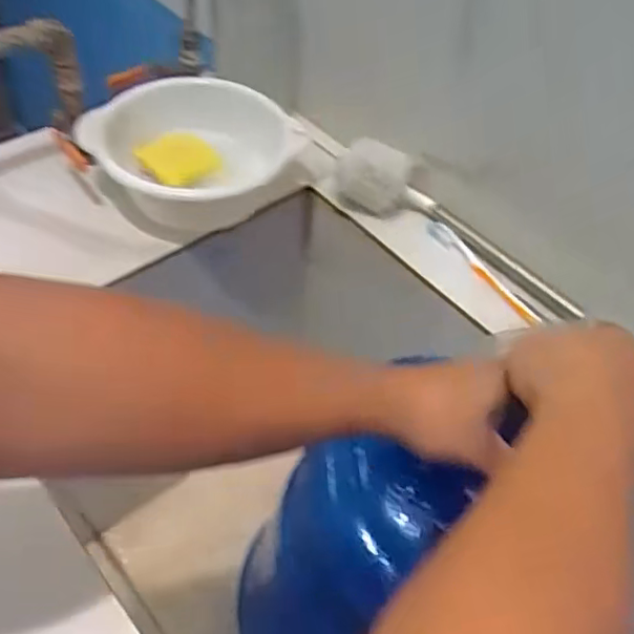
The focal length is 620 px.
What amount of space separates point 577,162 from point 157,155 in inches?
17.96

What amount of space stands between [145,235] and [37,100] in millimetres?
188

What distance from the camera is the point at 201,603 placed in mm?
825

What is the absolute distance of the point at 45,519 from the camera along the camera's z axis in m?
0.481

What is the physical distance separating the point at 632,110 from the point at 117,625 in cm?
59.6

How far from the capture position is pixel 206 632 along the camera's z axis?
81.2cm

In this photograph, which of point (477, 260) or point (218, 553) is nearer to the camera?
point (477, 260)

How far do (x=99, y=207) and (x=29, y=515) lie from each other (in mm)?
340

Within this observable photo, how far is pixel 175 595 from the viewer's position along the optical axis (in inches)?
32.53

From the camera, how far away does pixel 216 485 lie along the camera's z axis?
2.889 feet

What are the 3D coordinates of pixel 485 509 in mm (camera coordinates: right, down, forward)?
(71, 82, 264)

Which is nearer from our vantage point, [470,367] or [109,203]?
[470,367]

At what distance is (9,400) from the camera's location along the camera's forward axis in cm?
27.5

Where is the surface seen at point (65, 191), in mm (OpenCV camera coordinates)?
(-275, -137, 682)

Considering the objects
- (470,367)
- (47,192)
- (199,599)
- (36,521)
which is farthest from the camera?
(199,599)

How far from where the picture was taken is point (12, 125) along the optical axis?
71.7 cm

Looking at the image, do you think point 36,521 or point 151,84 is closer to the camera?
point 36,521

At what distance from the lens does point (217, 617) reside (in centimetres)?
81.7

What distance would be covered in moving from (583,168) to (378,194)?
0.216 metres

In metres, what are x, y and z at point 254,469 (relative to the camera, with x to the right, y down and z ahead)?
(-0.088, 0.216, 0.878)

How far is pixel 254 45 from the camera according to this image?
86.1 cm

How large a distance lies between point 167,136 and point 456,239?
0.352 meters

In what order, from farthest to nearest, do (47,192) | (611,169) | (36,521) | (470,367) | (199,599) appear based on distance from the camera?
(199,599) > (47,192) > (611,169) > (36,521) > (470,367)
